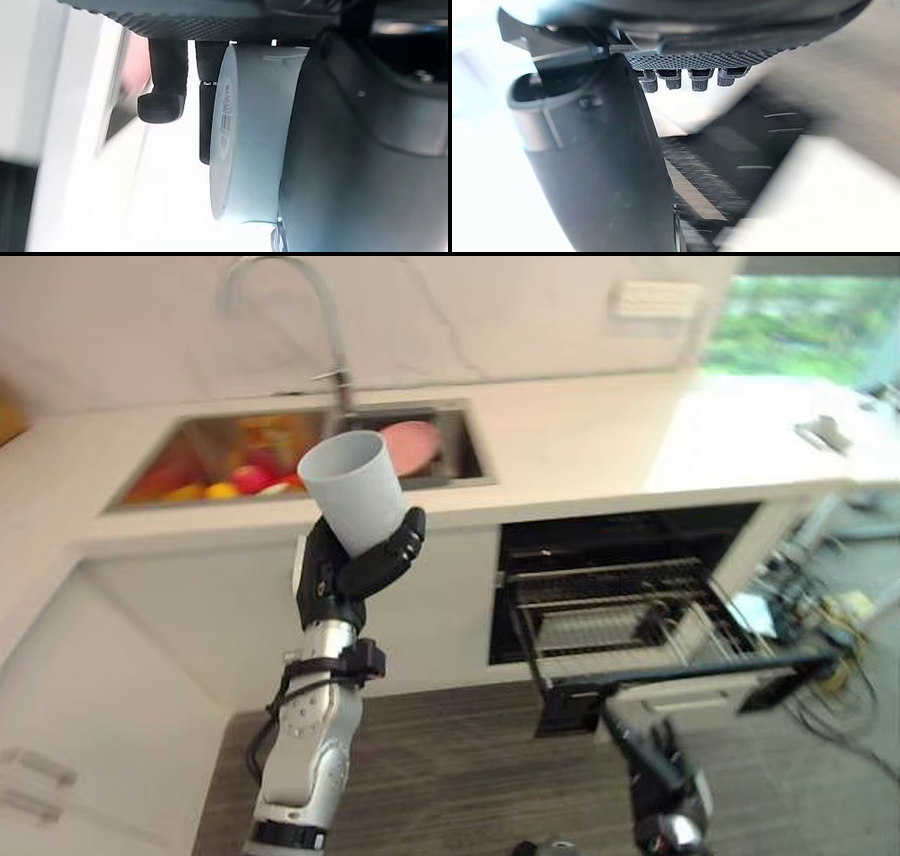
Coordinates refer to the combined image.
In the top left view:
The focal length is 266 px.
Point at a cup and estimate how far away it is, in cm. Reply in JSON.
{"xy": [248, 135], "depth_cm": 7.6}
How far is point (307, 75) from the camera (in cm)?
6.3
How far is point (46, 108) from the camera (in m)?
0.362
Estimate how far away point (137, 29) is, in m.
0.099
